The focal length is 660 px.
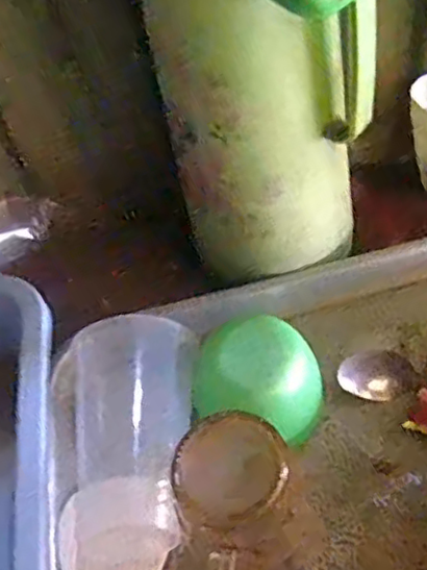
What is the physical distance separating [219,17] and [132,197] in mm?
218

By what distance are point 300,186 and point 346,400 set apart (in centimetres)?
16.2

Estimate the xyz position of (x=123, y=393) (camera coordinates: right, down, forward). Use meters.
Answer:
(-0.057, 0.072, 0.462)

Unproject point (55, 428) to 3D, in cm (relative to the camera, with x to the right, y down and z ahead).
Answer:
(-10.2, 9.6, 47.4)

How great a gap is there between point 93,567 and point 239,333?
16.8 centimetres

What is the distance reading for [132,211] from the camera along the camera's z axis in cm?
58.3

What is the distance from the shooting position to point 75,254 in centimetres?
58.7

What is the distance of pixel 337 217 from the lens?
0.527 metres

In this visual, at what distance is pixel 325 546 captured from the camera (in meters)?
0.433

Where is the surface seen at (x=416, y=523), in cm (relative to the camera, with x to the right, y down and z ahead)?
(13.9, 16.2, 43.7)

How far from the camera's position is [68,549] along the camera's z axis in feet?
1.425

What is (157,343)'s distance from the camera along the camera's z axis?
46.4 cm

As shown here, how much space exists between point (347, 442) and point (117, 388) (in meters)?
0.166

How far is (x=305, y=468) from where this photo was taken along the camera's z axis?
18.25 inches

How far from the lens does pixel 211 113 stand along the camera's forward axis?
434mm

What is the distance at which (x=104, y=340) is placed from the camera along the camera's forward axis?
0.476m

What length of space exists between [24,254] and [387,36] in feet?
1.199
